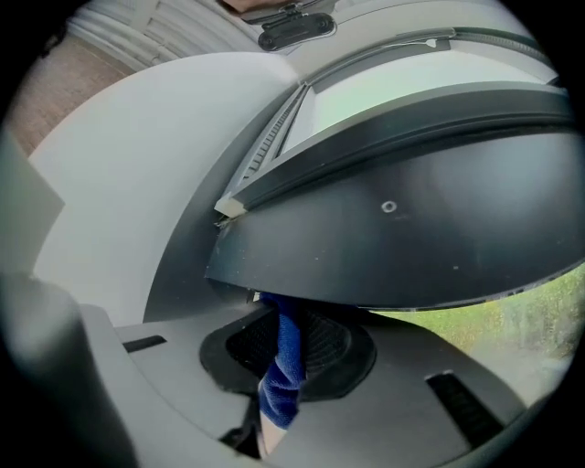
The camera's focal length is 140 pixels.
How far apart are the surface at [233, 282] and the surface at [248, 247] in real space, point to point? 31 mm
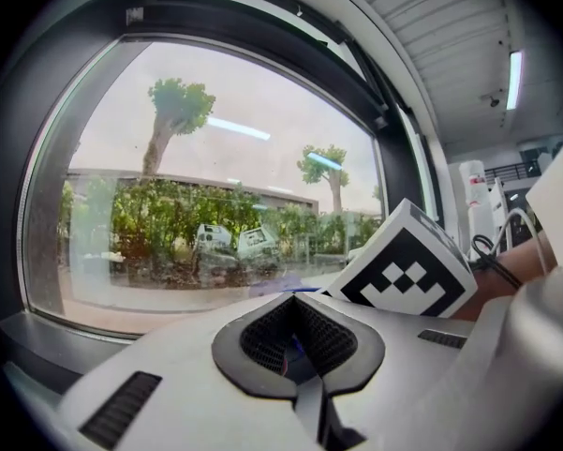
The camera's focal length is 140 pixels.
How far apart are the surface at [331, 306] and the surface at [361, 109] in real space, point to point? 580 mm
